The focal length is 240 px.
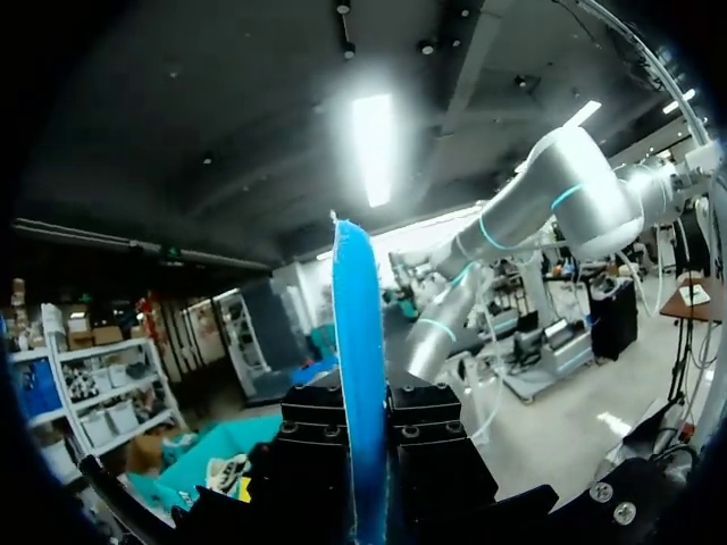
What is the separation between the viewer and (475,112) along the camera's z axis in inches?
101.10

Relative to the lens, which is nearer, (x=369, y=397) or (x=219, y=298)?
(x=369, y=397)

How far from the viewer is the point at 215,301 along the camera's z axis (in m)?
3.96

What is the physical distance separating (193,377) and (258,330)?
2198mm

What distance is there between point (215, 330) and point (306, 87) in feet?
13.83

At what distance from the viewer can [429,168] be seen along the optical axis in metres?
3.98

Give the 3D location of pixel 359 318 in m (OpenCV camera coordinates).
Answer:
(-0.005, 0.012, 0.080)

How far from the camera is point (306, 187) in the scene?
12.635ft

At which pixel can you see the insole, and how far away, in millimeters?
(360,376), 78 millimeters

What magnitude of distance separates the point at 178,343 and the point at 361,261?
3902mm

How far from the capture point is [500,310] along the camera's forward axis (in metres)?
3.19

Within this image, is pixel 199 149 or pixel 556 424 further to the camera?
pixel 199 149

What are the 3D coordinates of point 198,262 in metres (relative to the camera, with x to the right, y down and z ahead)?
(-3.294, -0.349, 3.608)

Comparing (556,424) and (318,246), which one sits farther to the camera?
(318,246)

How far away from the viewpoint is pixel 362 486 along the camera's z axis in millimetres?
73

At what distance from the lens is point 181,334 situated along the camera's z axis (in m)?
2.71

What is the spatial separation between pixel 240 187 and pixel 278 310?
2243 mm

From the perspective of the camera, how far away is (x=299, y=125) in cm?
234.1
